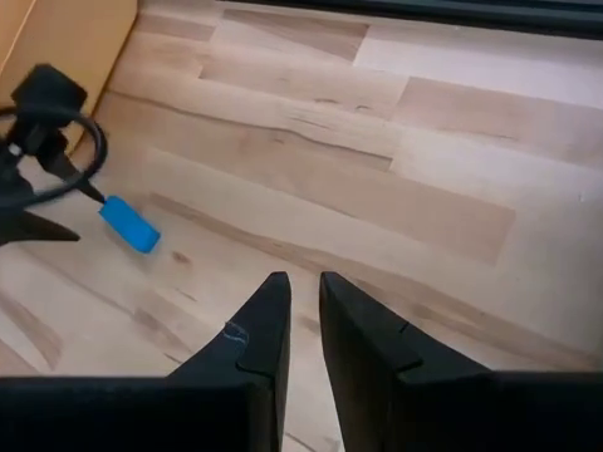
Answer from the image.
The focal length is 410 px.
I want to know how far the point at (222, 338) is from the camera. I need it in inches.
3 in

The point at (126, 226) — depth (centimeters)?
39 cm

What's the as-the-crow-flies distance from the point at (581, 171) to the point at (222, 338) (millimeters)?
309 mm

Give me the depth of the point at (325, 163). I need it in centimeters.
36 cm

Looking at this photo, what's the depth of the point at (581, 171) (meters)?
0.29 m

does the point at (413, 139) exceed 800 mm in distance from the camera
No

